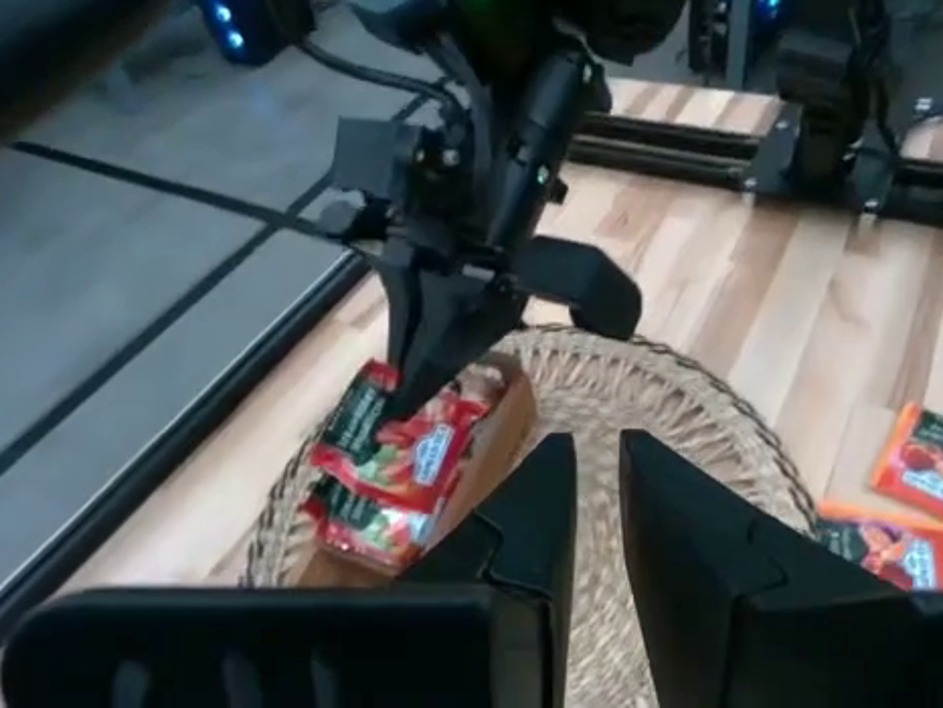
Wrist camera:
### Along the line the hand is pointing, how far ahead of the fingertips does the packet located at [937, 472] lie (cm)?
27.1 cm

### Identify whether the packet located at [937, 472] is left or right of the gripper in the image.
Right

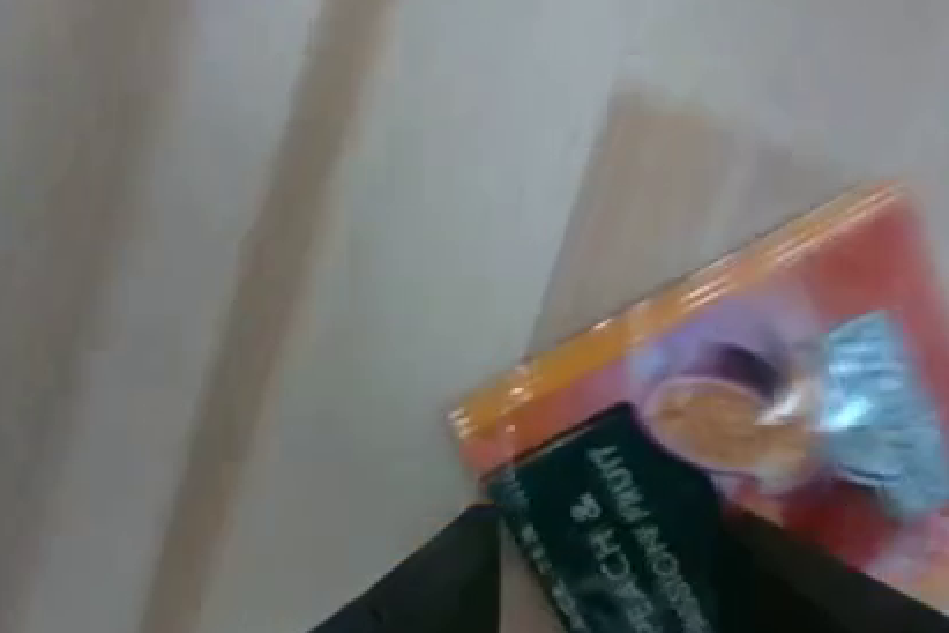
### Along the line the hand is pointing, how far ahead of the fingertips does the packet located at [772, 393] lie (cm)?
1.5 cm

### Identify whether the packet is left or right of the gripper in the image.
Right

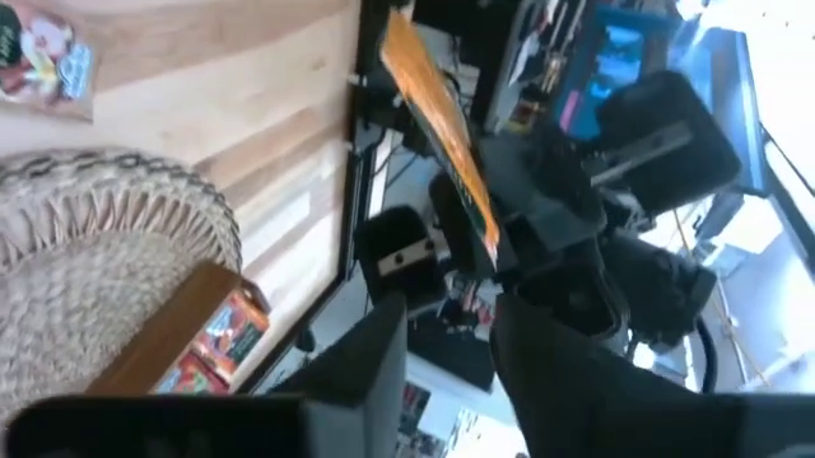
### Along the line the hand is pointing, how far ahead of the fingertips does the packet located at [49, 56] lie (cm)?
16.3 cm

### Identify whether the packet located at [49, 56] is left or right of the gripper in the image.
Left

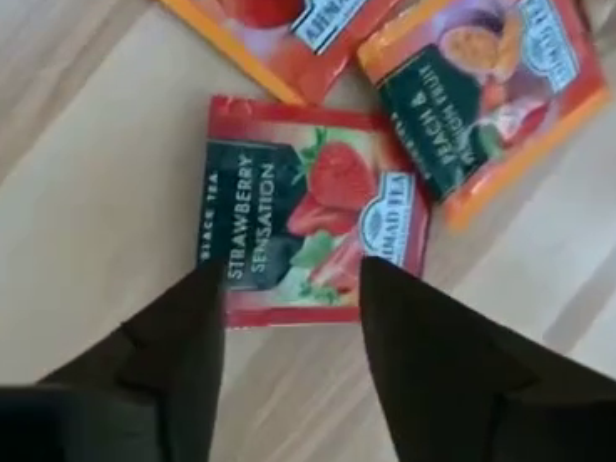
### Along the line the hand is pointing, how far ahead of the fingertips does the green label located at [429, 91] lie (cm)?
6.5 cm

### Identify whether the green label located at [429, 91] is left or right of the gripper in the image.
Right

